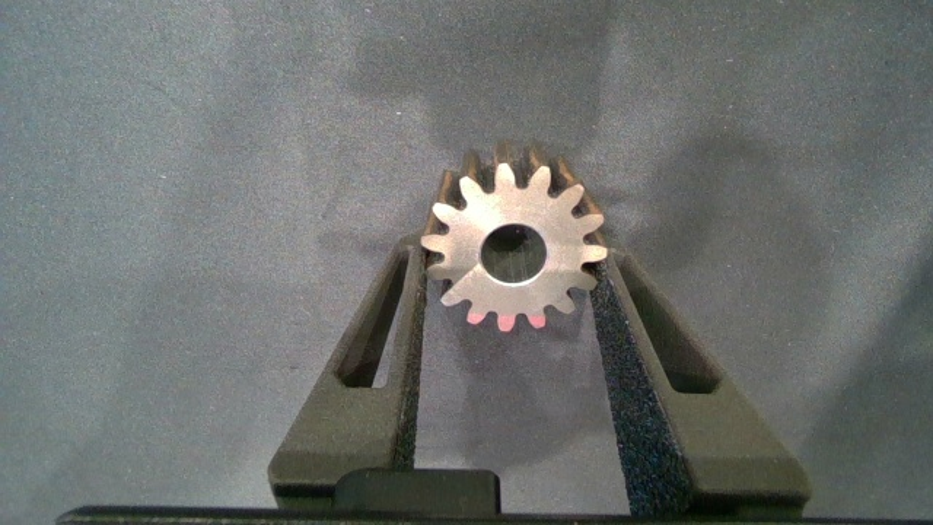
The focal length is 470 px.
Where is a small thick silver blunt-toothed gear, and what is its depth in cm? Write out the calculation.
Pixel: (516, 253)
Endpoints: (433, 211), (582, 265)
Apparent size = √((582 − 433)² + (265 − 211)²) = 158 px
Actual size ≈ 3.8 cm
Depth = focal length × actual size ÷ apparent size = 470 × 3.8 ÷ 158 = 11.3 cm
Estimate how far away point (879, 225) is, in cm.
12.6
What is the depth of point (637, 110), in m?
0.114
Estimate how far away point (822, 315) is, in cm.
13.9
